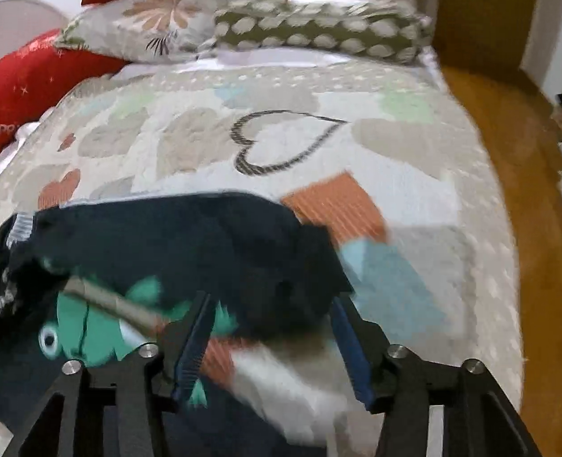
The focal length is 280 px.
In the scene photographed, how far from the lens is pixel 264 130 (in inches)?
11.63

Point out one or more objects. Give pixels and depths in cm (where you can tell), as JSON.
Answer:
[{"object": "pants", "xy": [195, 247], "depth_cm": 20.9}, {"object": "green spotted bolster", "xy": [321, 28], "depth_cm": 39.2}, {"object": "floral pillow", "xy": [149, 24], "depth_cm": 42.5}, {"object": "yellow-brown floor", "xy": [513, 185]}]

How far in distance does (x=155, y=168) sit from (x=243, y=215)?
0.486 ft

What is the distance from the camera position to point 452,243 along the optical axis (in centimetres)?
19.5

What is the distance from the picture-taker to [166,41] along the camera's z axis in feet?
1.45

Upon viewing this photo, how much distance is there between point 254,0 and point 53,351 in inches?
25.21

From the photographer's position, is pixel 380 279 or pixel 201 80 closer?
pixel 380 279

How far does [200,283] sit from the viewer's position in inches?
7.37

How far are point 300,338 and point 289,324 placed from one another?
0.01 metres

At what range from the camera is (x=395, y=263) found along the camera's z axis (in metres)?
0.19

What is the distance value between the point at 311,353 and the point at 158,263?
13.0 cm

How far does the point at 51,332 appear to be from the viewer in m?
0.17

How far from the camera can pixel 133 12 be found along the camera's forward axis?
1.362ft

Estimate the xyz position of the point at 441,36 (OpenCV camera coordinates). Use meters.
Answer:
(1.362, -1.589, 1.589)

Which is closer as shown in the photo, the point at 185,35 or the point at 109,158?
the point at 109,158

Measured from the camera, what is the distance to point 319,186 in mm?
241

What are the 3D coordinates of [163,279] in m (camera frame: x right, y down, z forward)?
(-0.084, 0.037, 0.183)

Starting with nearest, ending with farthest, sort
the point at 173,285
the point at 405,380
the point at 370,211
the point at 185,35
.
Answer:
the point at 405,380
the point at 173,285
the point at 370,211
the point at 185,35
